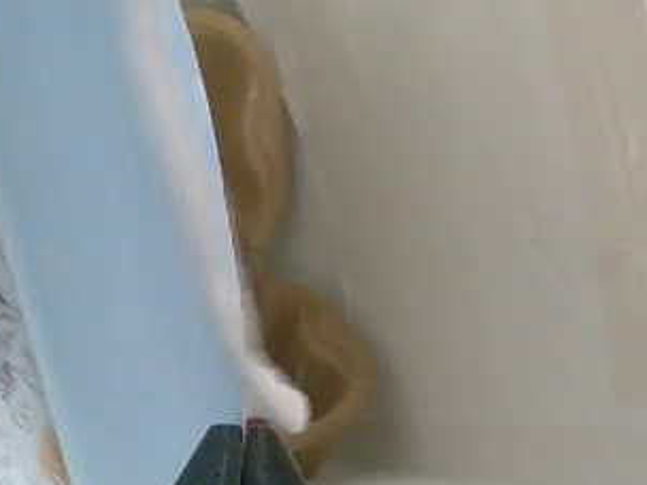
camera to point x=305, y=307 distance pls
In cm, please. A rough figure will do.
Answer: The camera is 30 cm from point x=305, y=307.
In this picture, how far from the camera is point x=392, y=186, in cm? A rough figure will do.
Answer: That's 30 cm.
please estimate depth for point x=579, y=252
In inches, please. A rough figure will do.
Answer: The camera is 9 in from point x=579, y=252.
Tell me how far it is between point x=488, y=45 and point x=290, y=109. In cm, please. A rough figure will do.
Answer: Around 10 cm, point to point.
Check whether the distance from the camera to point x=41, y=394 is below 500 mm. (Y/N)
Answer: Y
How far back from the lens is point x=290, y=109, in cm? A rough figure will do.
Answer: The depth is 33 cm.
